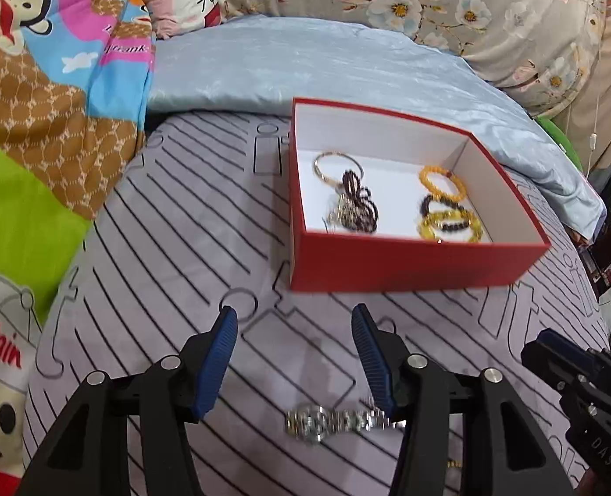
1. How far off is the surface at (431,50) from whoever took this picture in centimeters?
Around 77.2 centimetres.
2. How far do you reckon the surface at (400,221) is from the surface at (311,419) in centimeters?
About 18.6 centimetres apart.
3. What's the distance to the surface at (400,221) from the camera position in centimeters?
That's 24.4 centimetres.
4. the depth at the surface at (71,292) in centimeters?
Approximately 14.9 centimetres.
5. Estimate how far from the lens the surface at (426,274) is. Answer in centimeters.
Close to 17.7 centimetres.
